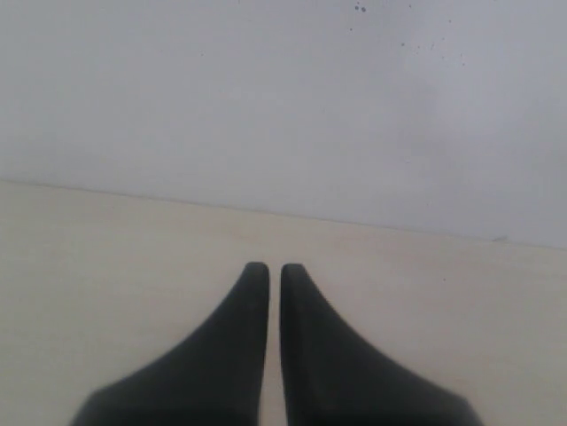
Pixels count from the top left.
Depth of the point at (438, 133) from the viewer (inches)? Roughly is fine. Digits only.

24

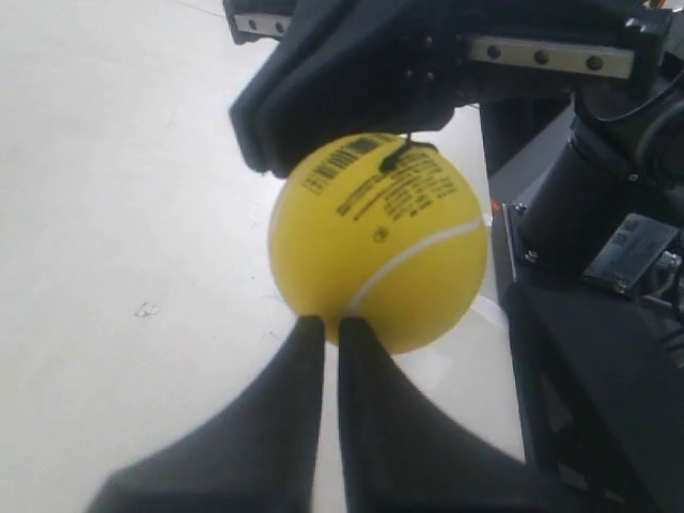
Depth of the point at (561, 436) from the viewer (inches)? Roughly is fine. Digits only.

12

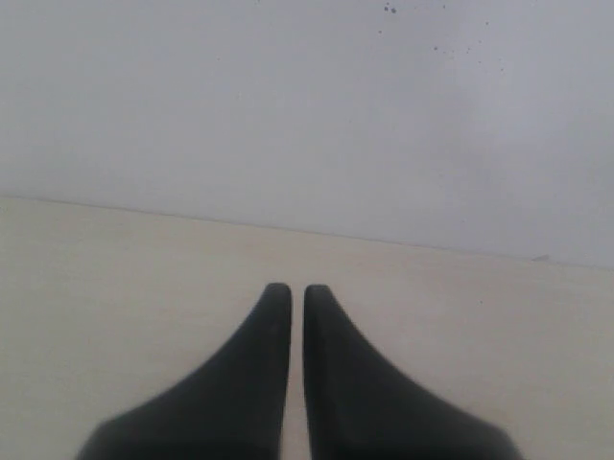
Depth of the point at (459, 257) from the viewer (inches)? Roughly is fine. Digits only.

27

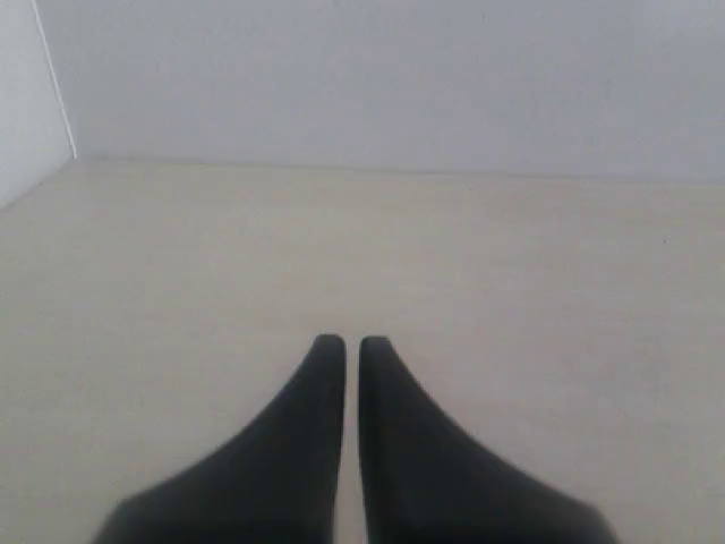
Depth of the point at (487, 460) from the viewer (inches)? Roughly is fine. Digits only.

3

